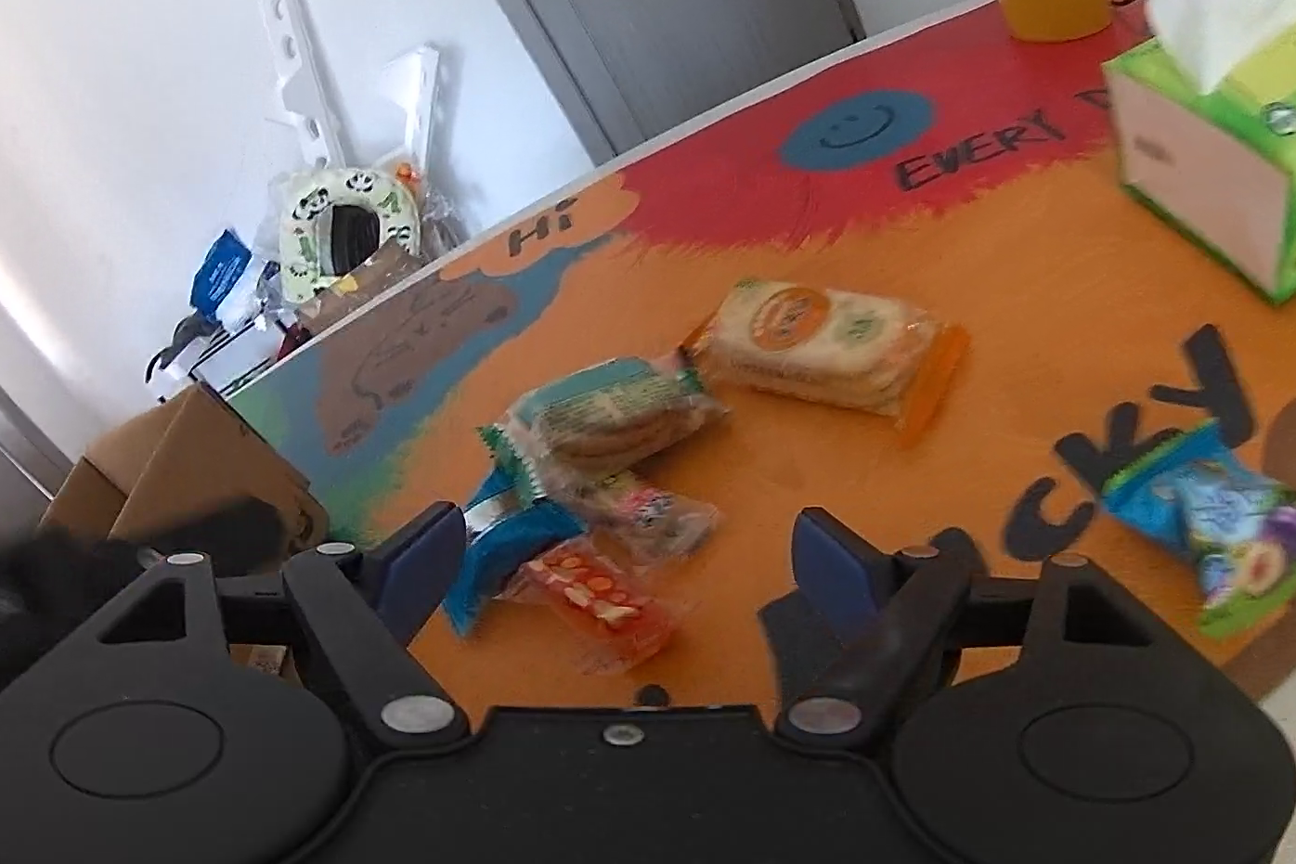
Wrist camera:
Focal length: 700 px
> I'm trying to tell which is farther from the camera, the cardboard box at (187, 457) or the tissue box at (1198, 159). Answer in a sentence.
The cardboard box lies farther out.
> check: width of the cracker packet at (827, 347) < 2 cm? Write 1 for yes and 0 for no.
0
